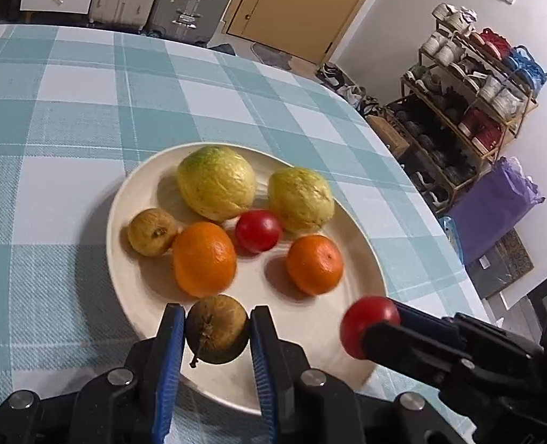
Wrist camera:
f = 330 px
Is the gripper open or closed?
Closed around a round brown fruit
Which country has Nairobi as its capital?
Kenya
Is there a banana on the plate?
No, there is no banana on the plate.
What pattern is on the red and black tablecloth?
It's checked, but blue-green and white
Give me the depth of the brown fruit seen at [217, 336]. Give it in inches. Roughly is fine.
4 inches or so.
